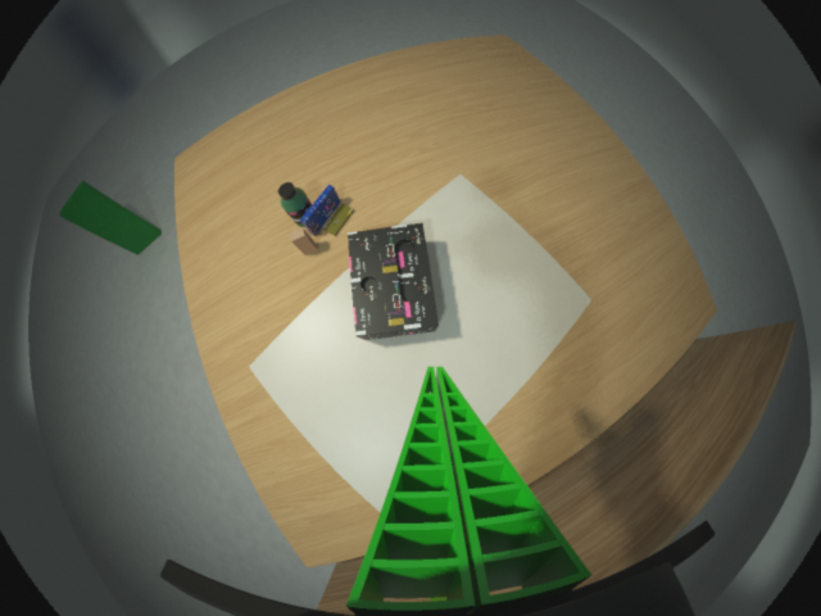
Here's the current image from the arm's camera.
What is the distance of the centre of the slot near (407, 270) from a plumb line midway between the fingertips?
14.1 centimeters
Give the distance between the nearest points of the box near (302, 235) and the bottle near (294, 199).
4.0 centimeters
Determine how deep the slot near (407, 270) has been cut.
1.1 centimeters
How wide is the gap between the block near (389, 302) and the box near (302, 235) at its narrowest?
7.6 centimeters
